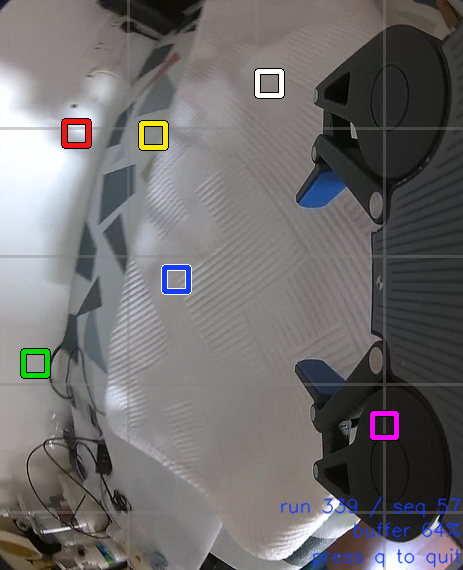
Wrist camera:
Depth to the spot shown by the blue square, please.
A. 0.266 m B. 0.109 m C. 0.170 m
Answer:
A.
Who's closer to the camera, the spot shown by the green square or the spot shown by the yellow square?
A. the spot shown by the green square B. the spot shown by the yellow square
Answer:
B.
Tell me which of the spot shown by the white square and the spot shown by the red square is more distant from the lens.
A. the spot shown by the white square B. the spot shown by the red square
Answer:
B.
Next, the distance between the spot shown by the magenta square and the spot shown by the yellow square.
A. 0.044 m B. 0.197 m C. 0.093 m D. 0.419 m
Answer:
D.
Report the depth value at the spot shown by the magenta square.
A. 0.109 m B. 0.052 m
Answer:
B.
